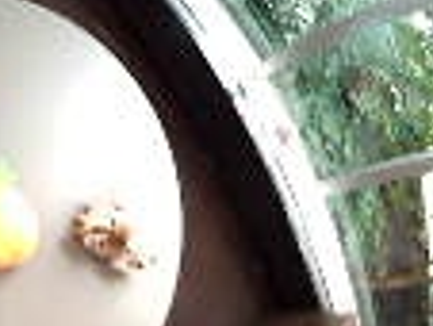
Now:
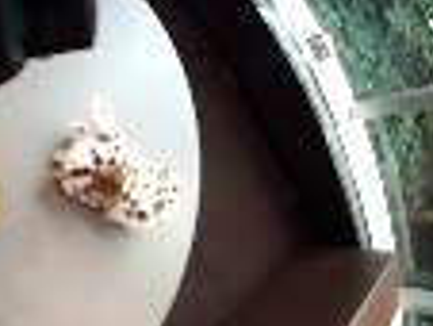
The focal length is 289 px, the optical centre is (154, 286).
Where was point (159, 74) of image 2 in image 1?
[154, 155]
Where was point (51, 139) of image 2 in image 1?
[77, 204]
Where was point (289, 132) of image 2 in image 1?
[258, 212]
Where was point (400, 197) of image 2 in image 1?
[362, 267]
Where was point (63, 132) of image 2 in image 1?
[86, 199]
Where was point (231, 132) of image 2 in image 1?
[208, 211]
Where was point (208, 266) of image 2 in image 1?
out of view
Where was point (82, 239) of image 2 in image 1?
[91, 282]
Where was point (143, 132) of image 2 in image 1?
[144, 203]
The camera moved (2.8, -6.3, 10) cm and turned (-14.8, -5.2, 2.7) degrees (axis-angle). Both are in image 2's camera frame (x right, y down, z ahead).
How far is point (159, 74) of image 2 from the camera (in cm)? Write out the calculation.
Same point in image 1: (154, 155)
Lens distortion: too large to triangulate
Depth ≈ 37.3 cm
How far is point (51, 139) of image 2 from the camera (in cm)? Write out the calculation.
Same point in image 1: (77, 204)
Lens distortion: too large to triangulate
Depth ≈ 32.3 cm
